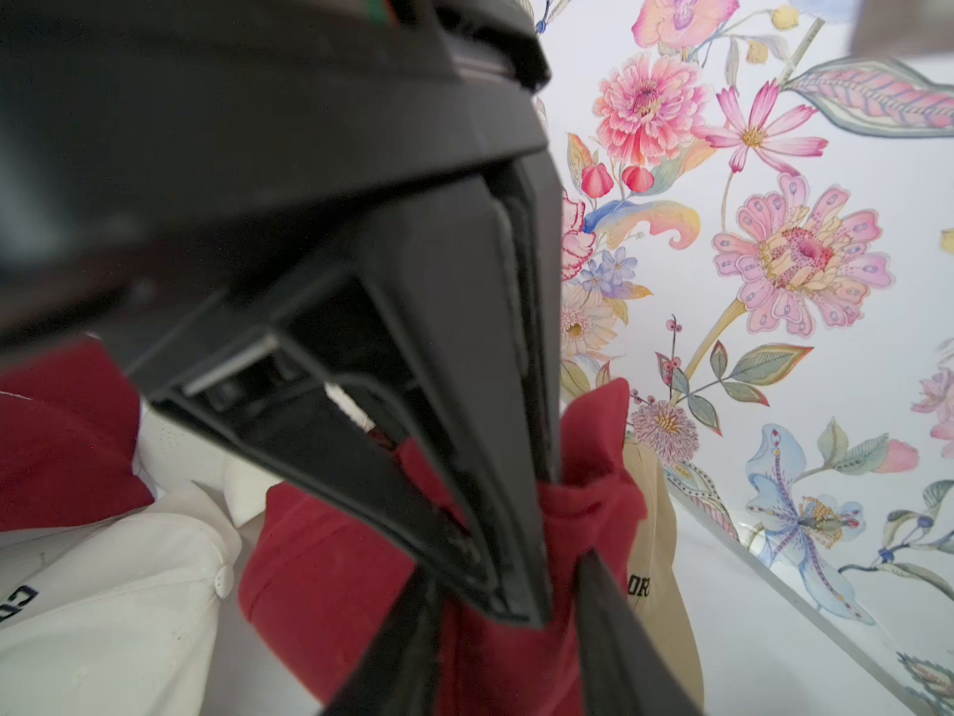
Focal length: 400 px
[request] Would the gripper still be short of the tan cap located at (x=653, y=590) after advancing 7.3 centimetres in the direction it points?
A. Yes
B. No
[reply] A
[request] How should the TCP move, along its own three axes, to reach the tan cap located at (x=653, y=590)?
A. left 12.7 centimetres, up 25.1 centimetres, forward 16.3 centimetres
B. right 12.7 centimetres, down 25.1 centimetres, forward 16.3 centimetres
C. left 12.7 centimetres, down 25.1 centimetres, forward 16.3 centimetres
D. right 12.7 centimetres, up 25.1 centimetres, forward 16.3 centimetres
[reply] B
